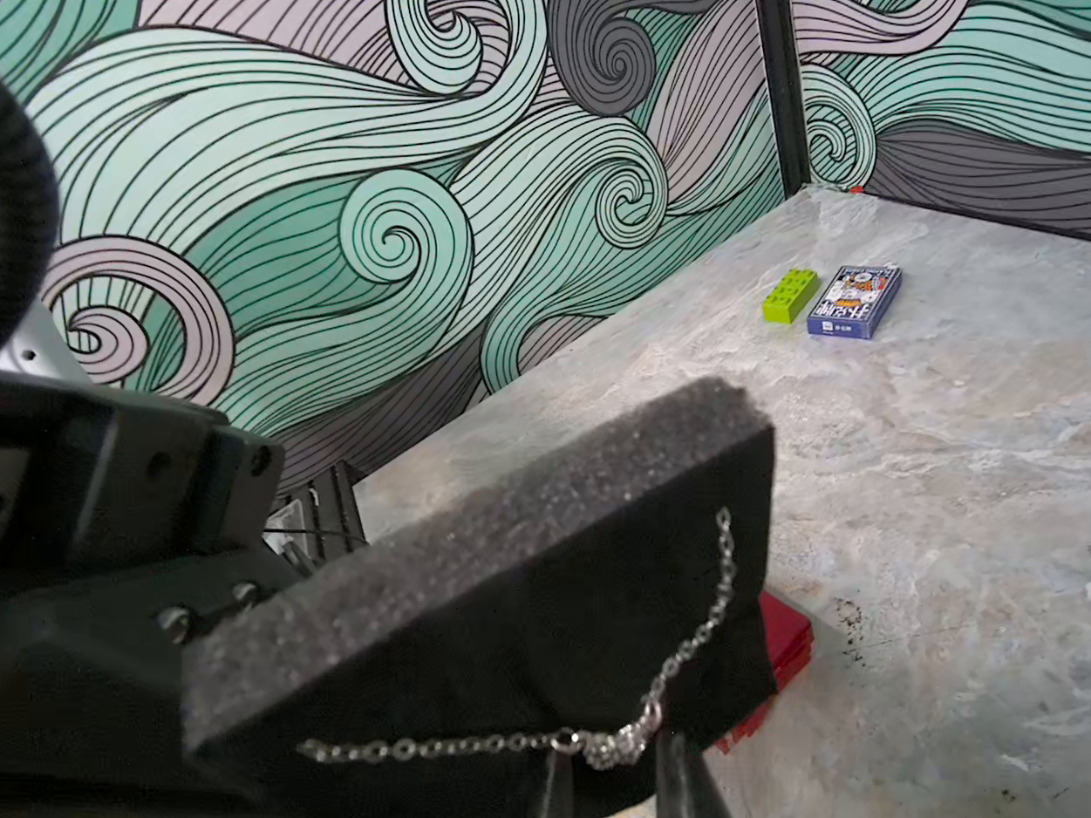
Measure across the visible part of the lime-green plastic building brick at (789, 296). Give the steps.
Physical span: about 7.4 cm
Edges: (771, 322), (809, 269)
Span in pixels = sqrt((809 - 771)^2 + (322 - 269)^2) = 65 px
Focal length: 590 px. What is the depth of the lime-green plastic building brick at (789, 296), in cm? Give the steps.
Distance = focal length * physical span / span in pixels = 590 * 7.4 / 65 = 67.2 cm
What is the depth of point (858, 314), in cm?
56.6
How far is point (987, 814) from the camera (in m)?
0.287
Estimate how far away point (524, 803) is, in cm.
7.9
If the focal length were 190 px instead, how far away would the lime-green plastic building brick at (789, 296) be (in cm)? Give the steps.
Distance = focal length * physical span / span in pixels = 190 * 7.4 / 65 = 21.6 cm
